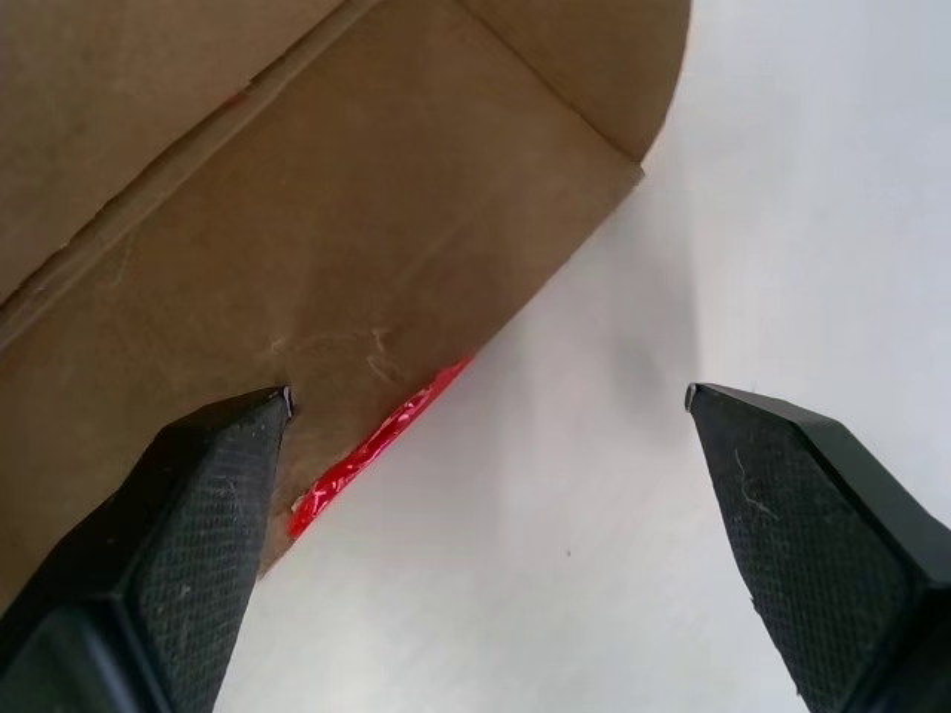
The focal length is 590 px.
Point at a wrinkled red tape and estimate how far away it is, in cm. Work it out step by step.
Location: (342, 474)
Endpoints: (289, 527), (448, 367)
Span in the image = √((448 - 289)² + (527 - 367)²) = 226 px
Physical span ≈ 4.2 cm
Depth = focal length · physical span / span in the image = 590 · 4.2 / 226 = 11.0 cm
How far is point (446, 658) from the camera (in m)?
0.111
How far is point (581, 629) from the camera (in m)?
0.113
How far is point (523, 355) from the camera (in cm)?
11.9
